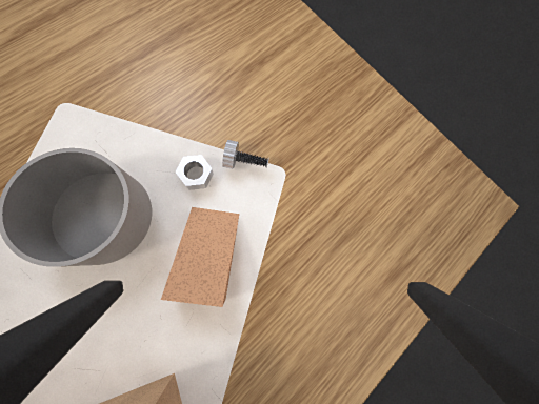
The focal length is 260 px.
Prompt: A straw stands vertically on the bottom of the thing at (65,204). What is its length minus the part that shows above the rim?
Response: 4 centimeters

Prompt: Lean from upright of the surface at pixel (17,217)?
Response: 0 degrees

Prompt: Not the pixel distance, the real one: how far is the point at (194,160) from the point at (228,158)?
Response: 3 centimeters

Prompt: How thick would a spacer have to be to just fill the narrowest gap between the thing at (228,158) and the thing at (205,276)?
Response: 4 centimeters

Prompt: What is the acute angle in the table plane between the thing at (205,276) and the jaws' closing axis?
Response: 83 degrees

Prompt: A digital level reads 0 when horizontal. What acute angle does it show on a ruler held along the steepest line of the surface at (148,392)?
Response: 90 degrees

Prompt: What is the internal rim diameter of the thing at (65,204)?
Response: 7 centimeters

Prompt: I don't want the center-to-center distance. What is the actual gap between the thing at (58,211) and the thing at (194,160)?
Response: 3 centimeters

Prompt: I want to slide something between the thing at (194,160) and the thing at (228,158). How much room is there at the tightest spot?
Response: 1 centimeter

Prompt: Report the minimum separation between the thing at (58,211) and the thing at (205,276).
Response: 3 centimeters

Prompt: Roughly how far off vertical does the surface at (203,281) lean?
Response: 64 degrees

